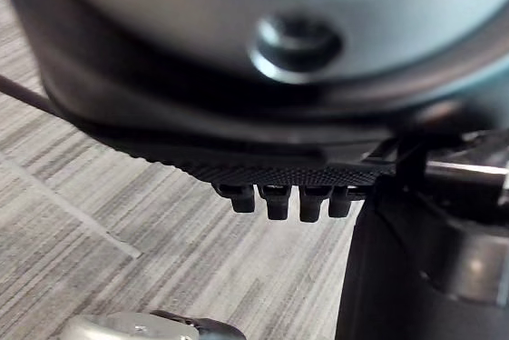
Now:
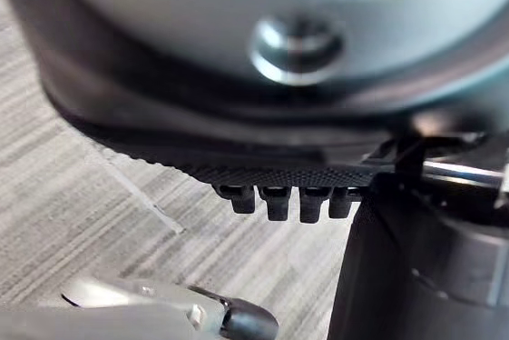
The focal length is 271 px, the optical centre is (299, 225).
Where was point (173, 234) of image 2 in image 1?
[131, 259]
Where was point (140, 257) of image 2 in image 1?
[96, 287]
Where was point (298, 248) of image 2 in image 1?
[261, 260]
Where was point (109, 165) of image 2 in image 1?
[54, 195]
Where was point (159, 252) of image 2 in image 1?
[116, 279]
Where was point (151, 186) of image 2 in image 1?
[103, 213]
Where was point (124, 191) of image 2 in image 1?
[74, 220]
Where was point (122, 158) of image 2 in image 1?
[69, 187]
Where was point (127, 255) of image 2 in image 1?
[82, 286]
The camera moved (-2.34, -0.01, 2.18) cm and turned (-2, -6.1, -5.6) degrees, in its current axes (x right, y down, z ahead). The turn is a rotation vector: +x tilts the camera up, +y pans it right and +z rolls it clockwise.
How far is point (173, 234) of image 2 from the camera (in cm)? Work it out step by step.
In image 1: (131, 259)
Lens distortion: small
Corrected for the turn = (131, 259) rotated by (2, 6.1, 5.6) degrees = (167, 234)
Shift in x = 167 - 173 = -6 px, too small to triangulate
Depth ≈ 54.1 cm
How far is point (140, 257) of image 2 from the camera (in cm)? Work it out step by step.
In image 1: (96, 287)
Lens distortion: small
Corrected for the turn = (96, 287) rotated by (2, 6.1, 5.6) degrees = (135, 256)
Shift in x = 135 - 140 = -5 px, too small to triangulate
Depth ≈ 51.9 cm
